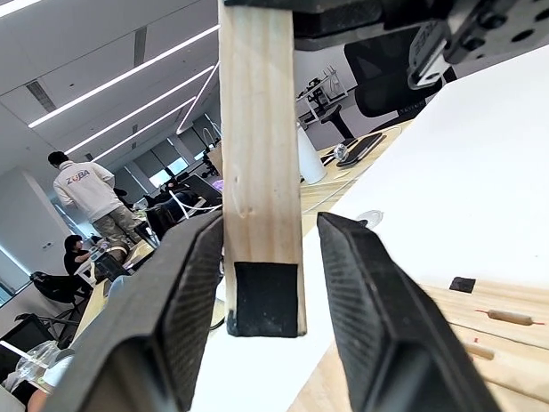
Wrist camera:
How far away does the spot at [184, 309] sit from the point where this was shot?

2.4 in

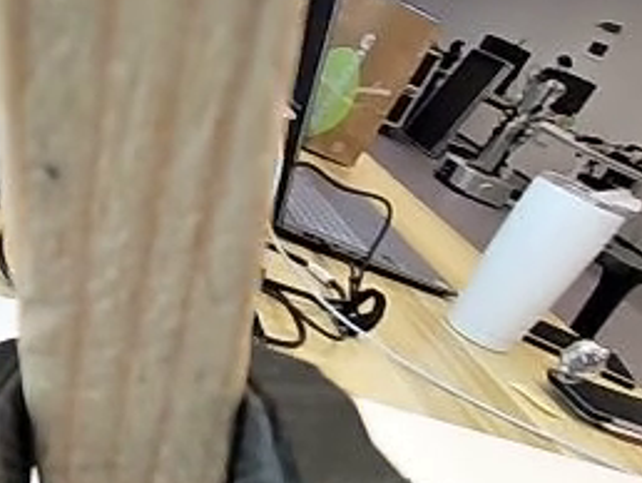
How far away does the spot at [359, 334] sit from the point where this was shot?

27.0 in

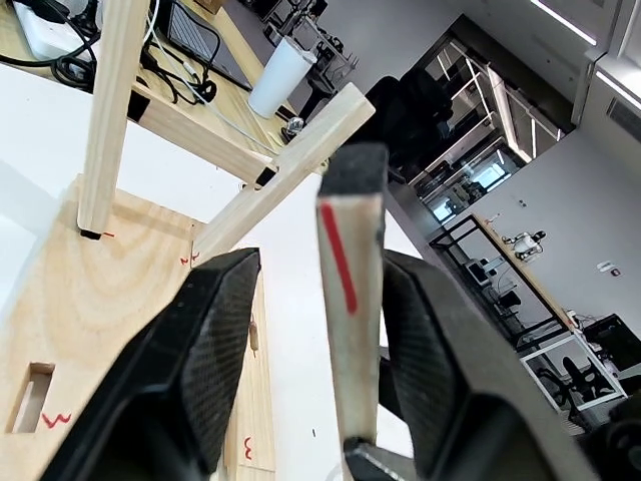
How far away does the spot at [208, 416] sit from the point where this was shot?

2.6 in

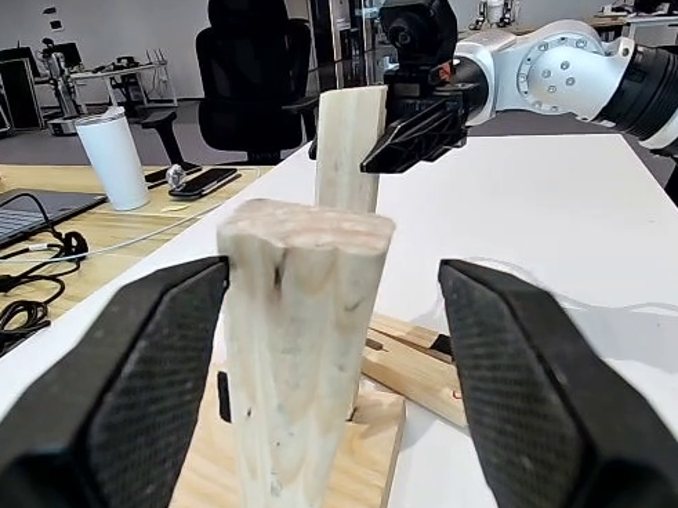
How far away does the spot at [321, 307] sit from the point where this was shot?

4.8 in

